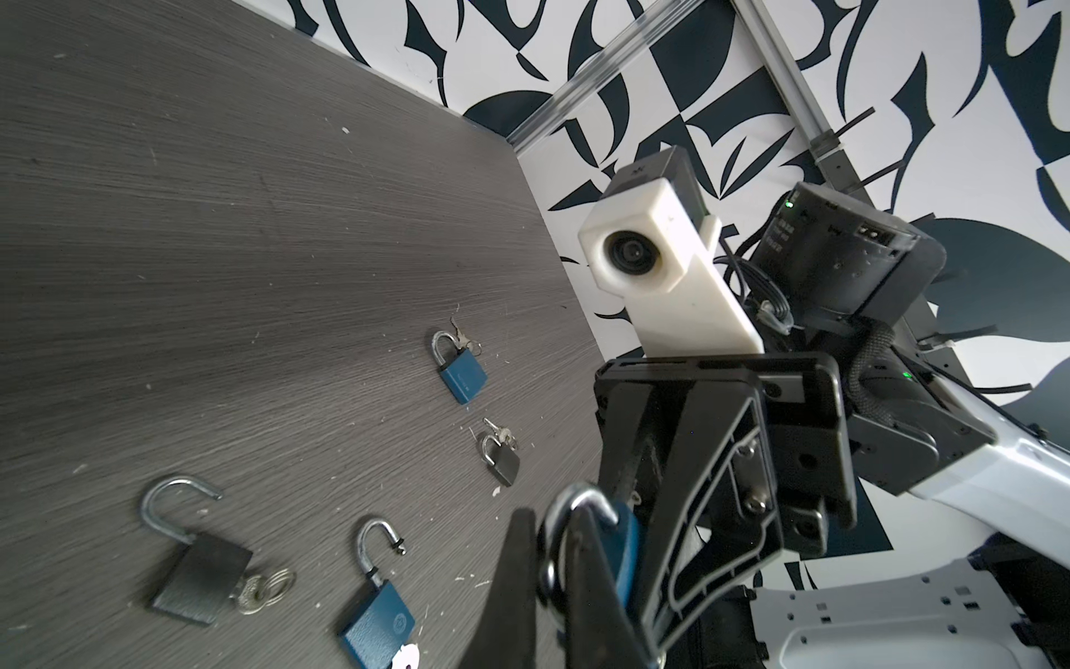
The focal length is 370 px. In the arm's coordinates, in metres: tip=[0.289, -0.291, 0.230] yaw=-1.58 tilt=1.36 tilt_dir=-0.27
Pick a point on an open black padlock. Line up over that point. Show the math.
Open black padlock: at (199, 573)
Going straight down, the gripper lands at: (214, 627)
Error right in the picture ≈ -0.020 m
Error up in the picture ≈ 0.018 m
Picture right, in the arm's axes = (cos(yaw), sin(yaw)) = (cos(-1.58), sin(-1.58)) = (-0.009, -1.000)
Picture up, in the arm's axes = (-sin(yaw), cos(yaw)) = (1.000, -0.009)
Move = error right * picture right + error up * picture up = -0.020 * (-0.009, -1.000) + 0.018 * (1.000, -0.009) = (0.018, 0.020) m
Target = tip + move = (0.289, -0.291) + (0.018, 0.020) = (0.307, -0.271) m
Distance to move = sqrt(0.018^2 + 0.020^2) = 0.027 m
Already lined up (within 0.02 m)? 0.027 >= 0.02, so no
